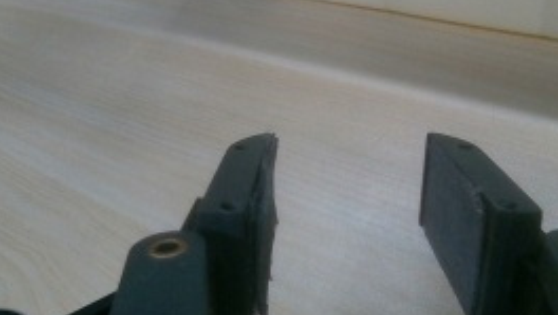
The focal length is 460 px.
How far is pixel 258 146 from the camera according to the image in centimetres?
9.6

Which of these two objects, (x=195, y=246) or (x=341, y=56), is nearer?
(x=195, y=246)

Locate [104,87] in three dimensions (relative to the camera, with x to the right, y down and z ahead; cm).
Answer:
(-8.4, -3.4, 22.8)

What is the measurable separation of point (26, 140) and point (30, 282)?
0.075 meters

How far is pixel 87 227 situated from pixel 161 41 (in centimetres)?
9.5

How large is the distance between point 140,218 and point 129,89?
69 millimetres

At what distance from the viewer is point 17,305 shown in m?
0.186

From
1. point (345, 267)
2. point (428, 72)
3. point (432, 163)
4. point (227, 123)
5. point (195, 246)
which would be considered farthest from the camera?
point (227, 123)

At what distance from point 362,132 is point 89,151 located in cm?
12.4

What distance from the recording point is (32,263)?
193 millimetres

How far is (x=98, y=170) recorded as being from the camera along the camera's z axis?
0.669ft

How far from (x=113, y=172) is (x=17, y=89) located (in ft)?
0.317

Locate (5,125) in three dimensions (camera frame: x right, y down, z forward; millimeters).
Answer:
(-139, -16, 242)

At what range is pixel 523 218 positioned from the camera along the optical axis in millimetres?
66

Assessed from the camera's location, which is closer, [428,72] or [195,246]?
[195,246]

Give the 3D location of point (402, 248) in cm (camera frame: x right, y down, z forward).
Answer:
(3.9, 2.8, 14.2)

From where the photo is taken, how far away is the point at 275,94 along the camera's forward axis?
18.7 centimetres

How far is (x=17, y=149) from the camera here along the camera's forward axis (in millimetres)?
230

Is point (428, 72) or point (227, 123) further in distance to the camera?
point (227, 123)

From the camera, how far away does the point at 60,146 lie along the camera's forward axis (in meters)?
0.220

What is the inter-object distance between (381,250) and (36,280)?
0.136m

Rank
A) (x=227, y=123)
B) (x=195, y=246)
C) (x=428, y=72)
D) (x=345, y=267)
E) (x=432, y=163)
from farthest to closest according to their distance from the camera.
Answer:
(x=227, y=123) → (x=428, y=72) → (x=345, y=267) → (x=432, y=163) → (x=195, y=246)

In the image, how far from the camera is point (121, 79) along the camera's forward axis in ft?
0.744
